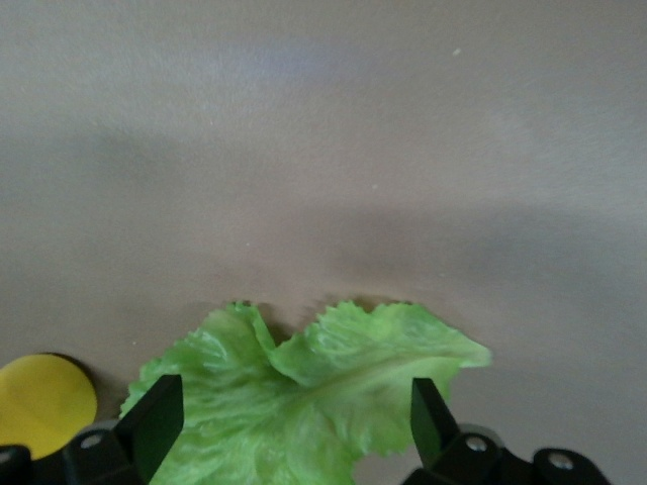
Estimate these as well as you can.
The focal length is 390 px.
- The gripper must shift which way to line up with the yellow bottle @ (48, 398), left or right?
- Left!
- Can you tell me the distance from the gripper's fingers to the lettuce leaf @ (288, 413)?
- Around 15 mm, I'd say.
